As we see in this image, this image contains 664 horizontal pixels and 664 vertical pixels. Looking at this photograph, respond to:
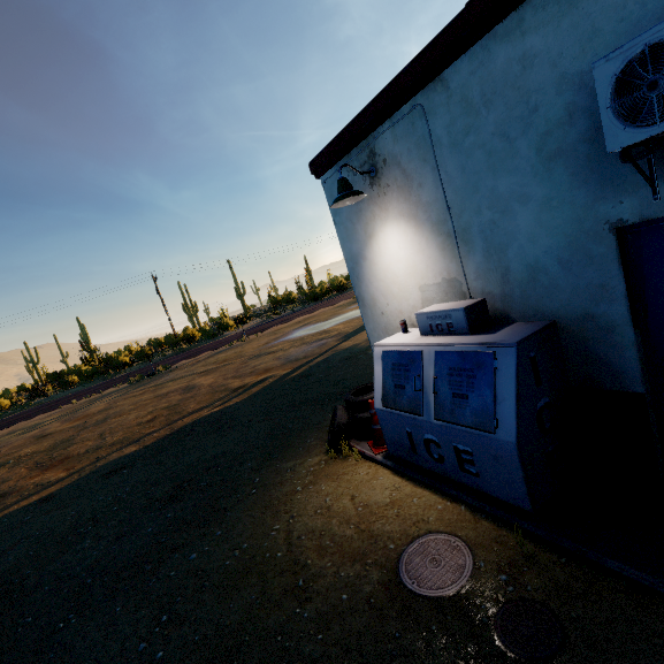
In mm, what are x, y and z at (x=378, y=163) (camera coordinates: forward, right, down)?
(4641, 571, -2084)

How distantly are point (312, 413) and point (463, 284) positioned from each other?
485 centimetres

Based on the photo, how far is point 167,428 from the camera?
1092cm

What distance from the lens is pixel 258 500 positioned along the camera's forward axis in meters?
5.28

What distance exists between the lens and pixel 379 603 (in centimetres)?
301

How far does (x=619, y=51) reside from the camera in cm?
219

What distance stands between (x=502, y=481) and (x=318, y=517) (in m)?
2.14

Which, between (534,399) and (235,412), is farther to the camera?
(235,412)

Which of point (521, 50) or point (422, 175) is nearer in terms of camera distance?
point (521, 50)

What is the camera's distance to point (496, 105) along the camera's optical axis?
326 cm

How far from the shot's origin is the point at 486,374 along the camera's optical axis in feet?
10.9

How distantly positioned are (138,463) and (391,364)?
744 centimetres

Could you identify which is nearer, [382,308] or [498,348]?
[498,348]

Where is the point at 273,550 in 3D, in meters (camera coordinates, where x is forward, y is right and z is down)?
(4.07, -0.66, 2.46)

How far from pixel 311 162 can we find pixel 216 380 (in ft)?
39.8

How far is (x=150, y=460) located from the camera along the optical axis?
28.5ft

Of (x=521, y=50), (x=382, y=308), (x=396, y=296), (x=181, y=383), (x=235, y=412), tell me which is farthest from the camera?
(x=181, y=383)

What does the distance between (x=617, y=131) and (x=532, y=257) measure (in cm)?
124

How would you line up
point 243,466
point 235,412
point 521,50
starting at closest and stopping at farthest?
point 521,50
point 243,466
point 235,412

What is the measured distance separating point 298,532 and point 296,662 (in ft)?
4.76

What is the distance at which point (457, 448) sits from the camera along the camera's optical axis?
373 cm

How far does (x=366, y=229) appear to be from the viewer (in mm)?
5233

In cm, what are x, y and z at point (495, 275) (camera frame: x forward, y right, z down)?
(379, 166, -57)
